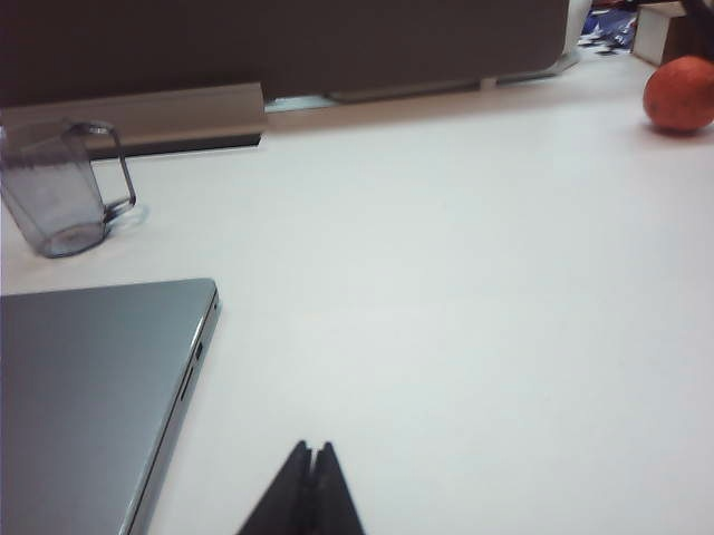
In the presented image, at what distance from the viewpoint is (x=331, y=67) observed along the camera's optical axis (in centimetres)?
69.6

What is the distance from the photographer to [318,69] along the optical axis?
2.291 feet

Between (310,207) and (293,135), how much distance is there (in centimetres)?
21.1

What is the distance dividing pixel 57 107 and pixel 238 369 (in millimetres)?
589

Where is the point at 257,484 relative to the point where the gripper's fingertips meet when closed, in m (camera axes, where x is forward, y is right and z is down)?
(0.150, -0.042, 0.068)

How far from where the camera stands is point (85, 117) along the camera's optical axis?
70.4cm

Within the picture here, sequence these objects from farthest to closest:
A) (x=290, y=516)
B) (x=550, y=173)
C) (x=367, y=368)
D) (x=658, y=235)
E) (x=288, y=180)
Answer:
(x=288, y=180)
(x=550, y=173)
(x=658, y=235)
(x=367, y=368)
(x=290, y=516)

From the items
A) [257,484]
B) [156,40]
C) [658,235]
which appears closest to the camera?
[257,484]

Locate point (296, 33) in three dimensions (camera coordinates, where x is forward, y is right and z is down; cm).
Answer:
(67.0, -8.8, -30.5)

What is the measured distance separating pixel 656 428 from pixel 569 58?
0.699 m

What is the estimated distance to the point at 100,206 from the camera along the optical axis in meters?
0.459

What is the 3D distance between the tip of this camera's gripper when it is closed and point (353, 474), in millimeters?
163

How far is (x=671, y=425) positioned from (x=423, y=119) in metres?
0.491

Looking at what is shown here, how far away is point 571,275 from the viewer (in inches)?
14.07

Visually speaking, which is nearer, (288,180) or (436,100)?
(288,180)

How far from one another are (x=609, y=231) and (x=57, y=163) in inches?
17.41

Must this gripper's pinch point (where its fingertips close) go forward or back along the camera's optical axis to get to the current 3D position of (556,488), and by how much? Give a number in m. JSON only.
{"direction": "forward", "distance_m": 0.134}

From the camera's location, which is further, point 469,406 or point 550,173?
point 550,173

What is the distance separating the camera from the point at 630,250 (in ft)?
1.234

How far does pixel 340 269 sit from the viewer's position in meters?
0.392

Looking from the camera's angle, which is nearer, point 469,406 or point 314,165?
point 469,406

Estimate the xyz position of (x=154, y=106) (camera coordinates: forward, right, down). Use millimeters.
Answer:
(695, -285, -217)

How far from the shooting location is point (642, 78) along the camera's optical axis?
707 millimetres

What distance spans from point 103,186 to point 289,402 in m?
0.420

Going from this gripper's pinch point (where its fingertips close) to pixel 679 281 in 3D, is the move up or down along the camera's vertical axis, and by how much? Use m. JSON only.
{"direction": "up", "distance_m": 0.027}

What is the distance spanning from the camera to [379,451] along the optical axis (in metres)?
0.254

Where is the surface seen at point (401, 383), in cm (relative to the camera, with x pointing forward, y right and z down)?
(29.0, 2.1, 6.8)
